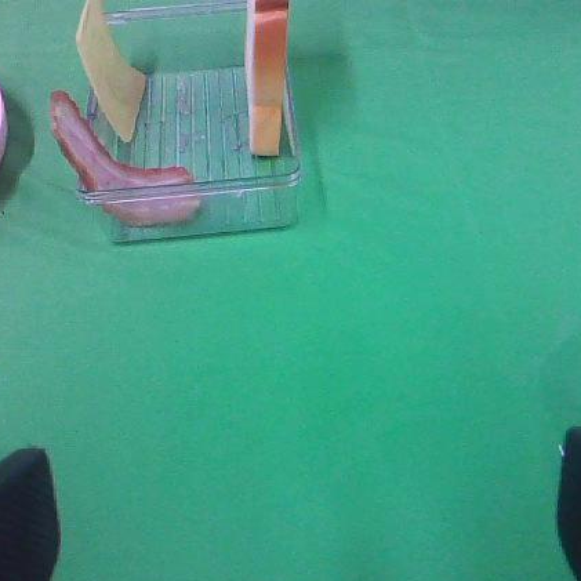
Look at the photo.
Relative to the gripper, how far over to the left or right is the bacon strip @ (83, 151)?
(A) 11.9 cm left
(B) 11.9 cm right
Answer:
A
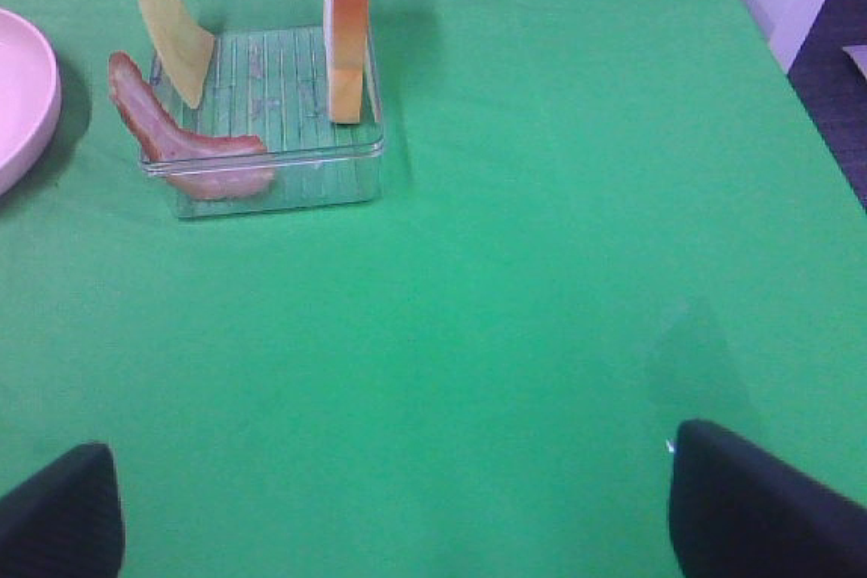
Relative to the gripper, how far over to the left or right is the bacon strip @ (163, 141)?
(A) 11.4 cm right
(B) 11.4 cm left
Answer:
B
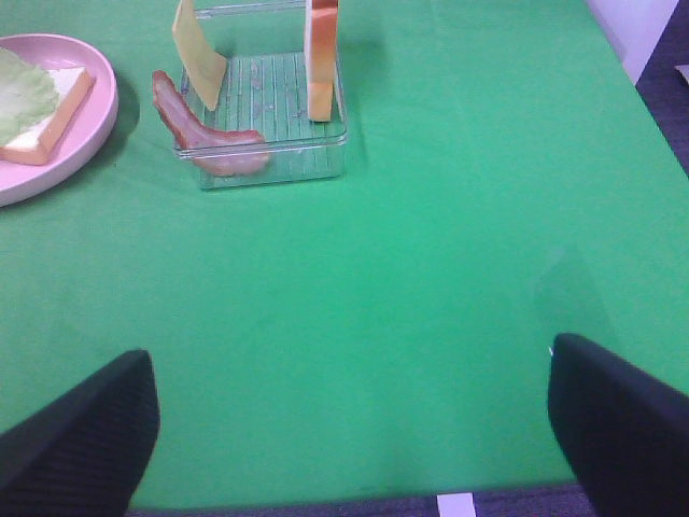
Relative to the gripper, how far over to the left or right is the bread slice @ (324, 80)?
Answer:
0.9 cm left
